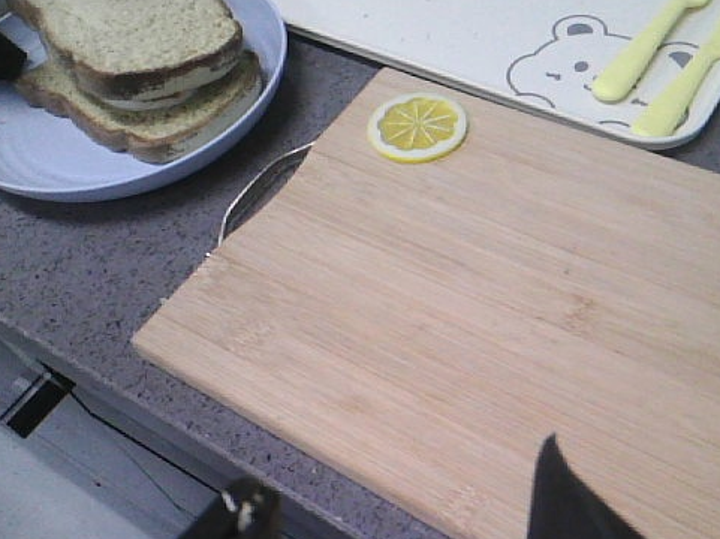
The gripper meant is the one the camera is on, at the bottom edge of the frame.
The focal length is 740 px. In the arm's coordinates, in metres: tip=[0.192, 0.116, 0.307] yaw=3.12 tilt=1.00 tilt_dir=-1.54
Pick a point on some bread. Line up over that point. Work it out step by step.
Bread: pixel (141, 44)
Going straight down, the gripper lands: below the picture
Gap right in the picture ≈ -0.154 m
Gap up in the picture ≈ 0.346 m
Picture right, in the arm's axes = (cos(yaw), sin(yaw)) = (cos(3.12), sin(3.12)) = (-1.000, 0.022)
Picture up, in the arm's axes = (-sin(yaw), cos(yaw)) = (-0.022, -1.000)
Move = gap right · picture right + gap up · picture up = -0.154 · (-1.000, 0.022) + 0.346 · (-0.022, -1.000) = (0.146, -0.349) m
Goal = tip + move = (0.192, 0.116) + (0.146, -0.349) = (0.338, -0.233) m
Length of the move = √(0.146² + (-0.349)²) = 0.378 m
Lined up to begin with (within 0.02 m)? 0.378 ≥ 0.02, so no
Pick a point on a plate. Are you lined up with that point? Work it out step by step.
Plate: pixel (27, 151)
Going straight down, the gripper lands: below the picture
Gap right in the picture ≈ -0.246 m
Gap up in the picture ≈ 0.329 m
Picture right, in the arm's axes = (cos(yaw), sin(yaw)) = (cos(3.12), sin(3.12)) = (-1.000, 0.022)
Picture up, in the arm's axes = (-sin(yaw), cos(yaw)) = (-0.022, -1.000)
Move = gap right · picture right + gap up · picture up = -0.246 · (-1.000, 0.022) + 0.329 · (-0.022, -1.000) = (0.239, -0.334) m
Goal = tip + move = (0.192, 0.116) + (0.239, -0.334) = (0.431, -0.218) m
Length of the move = √(0.239² + (-0.334)²) = 0.411 m
Lined up (within 0.02 m)? 0.411 ≥ 0.02, so no
